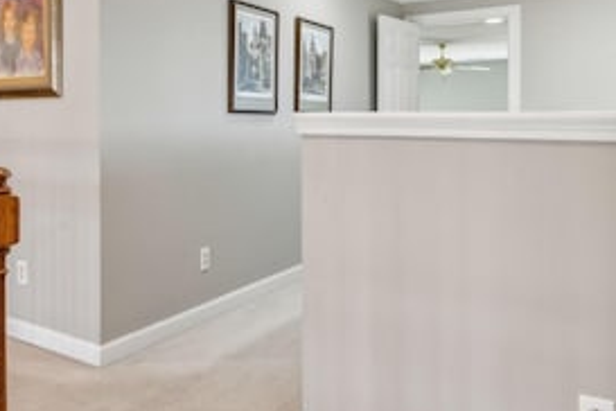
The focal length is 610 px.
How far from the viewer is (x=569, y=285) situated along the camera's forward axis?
1.88 m

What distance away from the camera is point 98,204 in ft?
8.89

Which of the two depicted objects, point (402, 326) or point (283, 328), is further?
point (283, 328)

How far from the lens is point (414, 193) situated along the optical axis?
6.70 feet

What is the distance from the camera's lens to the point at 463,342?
203 cm

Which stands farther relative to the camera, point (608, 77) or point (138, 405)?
point (608, 77)

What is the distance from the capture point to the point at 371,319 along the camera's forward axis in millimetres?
2158

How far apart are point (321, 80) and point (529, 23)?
2.05 meters

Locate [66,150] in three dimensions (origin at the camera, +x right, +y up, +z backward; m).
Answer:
(-1.17, 0.26, -2.77)

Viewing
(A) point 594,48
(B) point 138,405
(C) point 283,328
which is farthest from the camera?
(A) point 594,48

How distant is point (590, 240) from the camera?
72.7 inches

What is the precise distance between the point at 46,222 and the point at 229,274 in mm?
1185

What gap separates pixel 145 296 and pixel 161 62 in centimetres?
120

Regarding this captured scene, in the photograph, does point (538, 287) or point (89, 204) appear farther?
point (89, 204)

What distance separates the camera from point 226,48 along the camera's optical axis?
11.4 ft

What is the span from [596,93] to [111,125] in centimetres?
419

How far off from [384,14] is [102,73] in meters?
3.53

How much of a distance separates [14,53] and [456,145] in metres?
2.23

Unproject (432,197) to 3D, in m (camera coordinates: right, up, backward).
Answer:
(0.36, 0.04, -2.02)

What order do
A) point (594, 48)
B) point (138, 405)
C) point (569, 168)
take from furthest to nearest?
point (594, 48) > point (138, 405) > point (569, 168)

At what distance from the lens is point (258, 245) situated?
13.1 ft

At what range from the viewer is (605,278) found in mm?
1842

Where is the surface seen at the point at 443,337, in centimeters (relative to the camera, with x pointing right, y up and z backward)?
(38, -39, -206)
